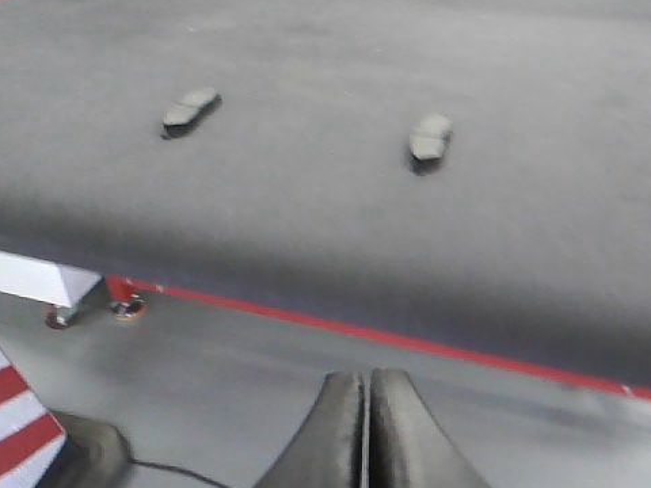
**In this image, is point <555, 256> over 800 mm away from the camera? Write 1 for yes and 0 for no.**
0

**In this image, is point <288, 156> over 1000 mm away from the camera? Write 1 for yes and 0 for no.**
0

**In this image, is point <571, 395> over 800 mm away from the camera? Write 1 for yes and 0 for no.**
1

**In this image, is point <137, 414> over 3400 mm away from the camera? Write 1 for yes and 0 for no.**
0

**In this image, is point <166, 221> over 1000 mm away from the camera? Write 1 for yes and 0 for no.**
0

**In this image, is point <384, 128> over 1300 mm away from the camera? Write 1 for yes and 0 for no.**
0

